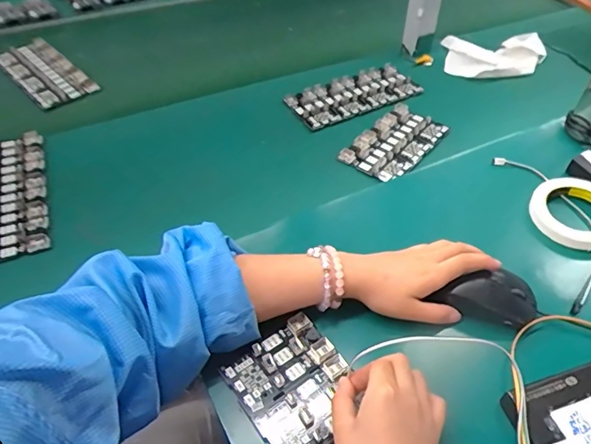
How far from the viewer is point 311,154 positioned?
696 mm

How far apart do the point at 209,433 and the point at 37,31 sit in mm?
796

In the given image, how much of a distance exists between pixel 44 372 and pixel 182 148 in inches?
19.91

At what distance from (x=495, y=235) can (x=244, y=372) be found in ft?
1.416

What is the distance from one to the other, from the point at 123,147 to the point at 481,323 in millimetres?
562

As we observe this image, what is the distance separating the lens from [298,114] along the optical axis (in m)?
0.735

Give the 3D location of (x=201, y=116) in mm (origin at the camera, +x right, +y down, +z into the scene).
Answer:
(-148, -166, 736)

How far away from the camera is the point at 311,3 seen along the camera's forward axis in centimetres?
95.6

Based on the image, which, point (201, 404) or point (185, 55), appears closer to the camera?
point (201, 404)

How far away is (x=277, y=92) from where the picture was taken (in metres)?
0.756

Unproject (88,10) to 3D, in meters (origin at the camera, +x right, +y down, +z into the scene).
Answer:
(-0.430, -0.442, 0.991)

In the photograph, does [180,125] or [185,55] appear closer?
[180,125]

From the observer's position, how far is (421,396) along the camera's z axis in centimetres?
36.0

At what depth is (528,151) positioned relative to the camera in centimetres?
64.4

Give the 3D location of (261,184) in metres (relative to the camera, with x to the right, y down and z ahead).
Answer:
(-0.053, -0.059, 0.726)

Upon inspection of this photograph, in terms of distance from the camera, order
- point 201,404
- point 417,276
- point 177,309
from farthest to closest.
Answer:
point 201,404 → point 417,276 → point 177,309

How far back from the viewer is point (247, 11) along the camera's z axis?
932mm

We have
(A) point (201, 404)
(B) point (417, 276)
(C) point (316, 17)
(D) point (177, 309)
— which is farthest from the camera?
(C) point (316, 17)

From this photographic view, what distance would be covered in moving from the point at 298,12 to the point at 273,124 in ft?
1.115

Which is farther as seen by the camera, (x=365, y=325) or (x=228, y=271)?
(x=365, y=325)

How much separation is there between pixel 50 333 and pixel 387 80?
0.670 meters

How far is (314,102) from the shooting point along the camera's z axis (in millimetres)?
754

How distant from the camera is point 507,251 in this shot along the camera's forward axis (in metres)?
0.660
